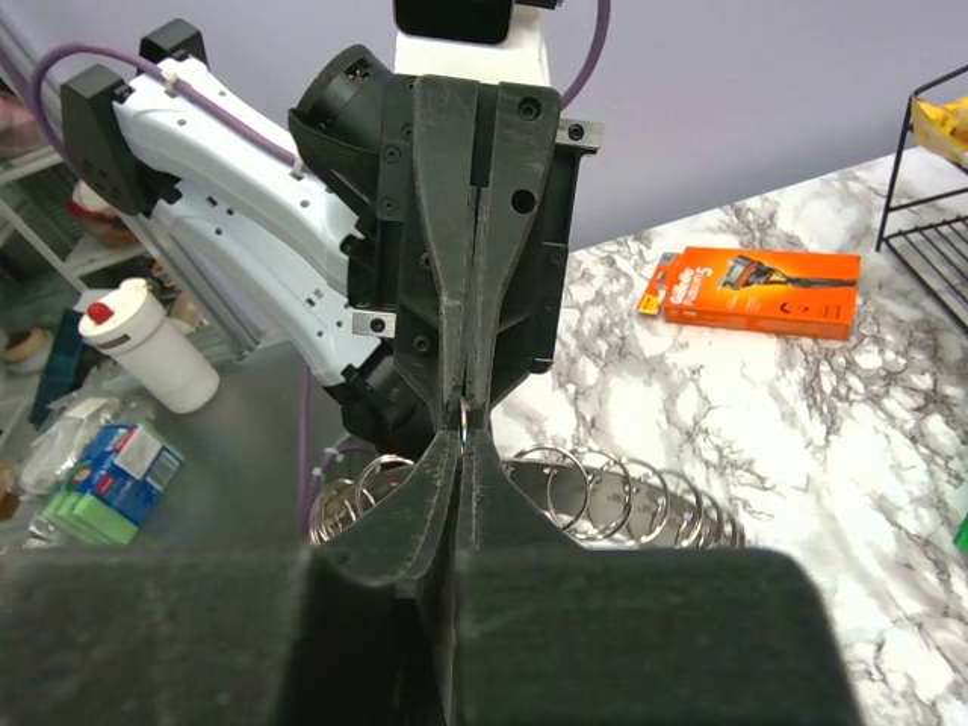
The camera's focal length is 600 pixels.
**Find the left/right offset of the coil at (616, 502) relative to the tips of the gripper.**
right: 11.8 centimetres

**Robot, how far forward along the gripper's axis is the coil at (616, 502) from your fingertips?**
15.8 centimetres

